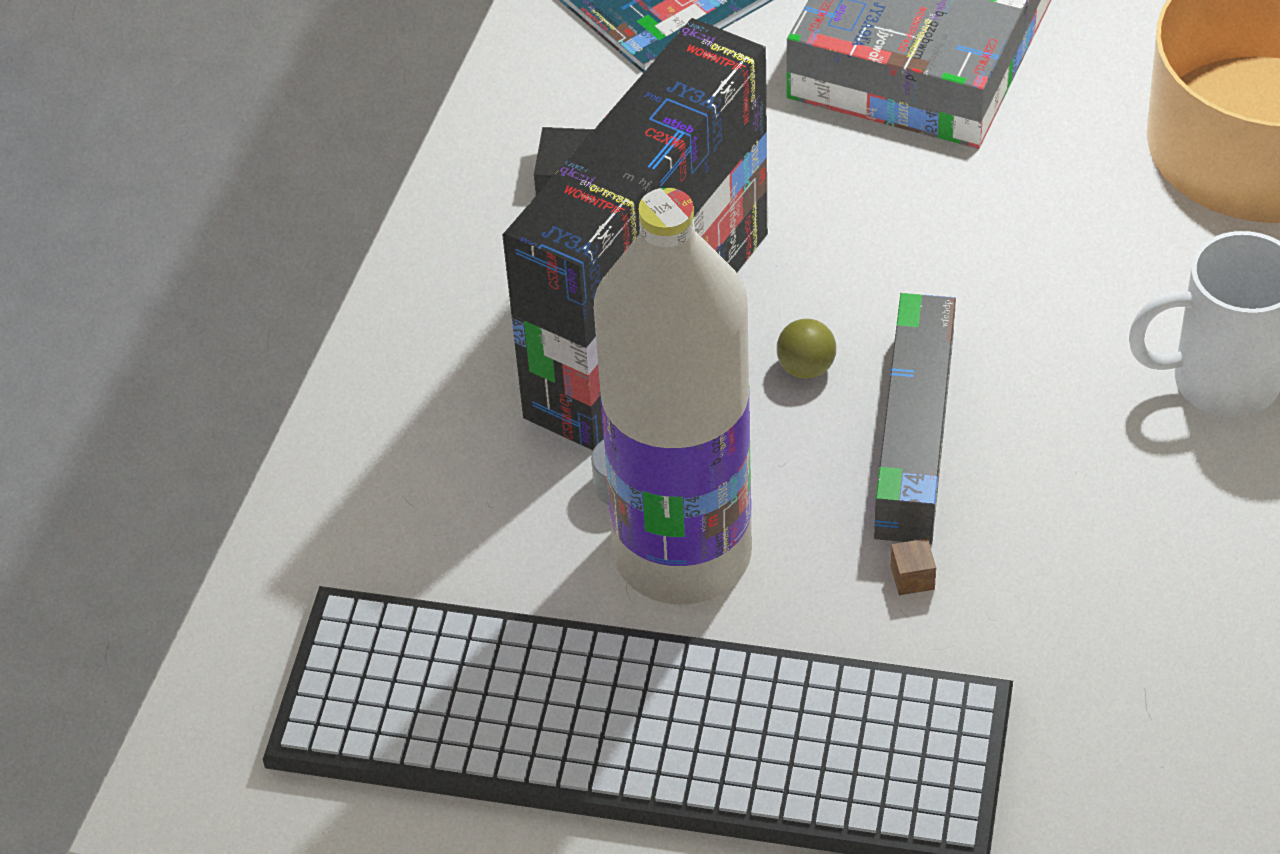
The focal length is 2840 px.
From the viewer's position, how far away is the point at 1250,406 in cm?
184.2

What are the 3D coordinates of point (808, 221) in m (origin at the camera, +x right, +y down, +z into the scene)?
(0.117, -0.143, 1.976)

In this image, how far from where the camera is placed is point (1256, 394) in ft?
6.02

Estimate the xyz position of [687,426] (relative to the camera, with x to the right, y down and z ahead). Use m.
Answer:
(0.027, 0.000, 1.638)

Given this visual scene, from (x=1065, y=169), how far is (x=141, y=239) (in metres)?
1.28

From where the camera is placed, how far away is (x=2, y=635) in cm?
266.3

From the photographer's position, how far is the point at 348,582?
5.885 ft

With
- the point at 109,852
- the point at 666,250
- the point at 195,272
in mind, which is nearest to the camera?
the point at 666,250

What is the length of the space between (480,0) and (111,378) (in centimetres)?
65.0

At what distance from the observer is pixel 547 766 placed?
1.68m

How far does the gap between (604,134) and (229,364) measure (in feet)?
3.79

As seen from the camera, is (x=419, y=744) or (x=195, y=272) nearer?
(x=419, y=744)

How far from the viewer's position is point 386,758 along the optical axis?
1.69m

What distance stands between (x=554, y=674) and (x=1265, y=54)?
0.73 meters

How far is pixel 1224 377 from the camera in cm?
182.1

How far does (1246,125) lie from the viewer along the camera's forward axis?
6.204 feet

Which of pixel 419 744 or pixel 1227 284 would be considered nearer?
pixel 419 744
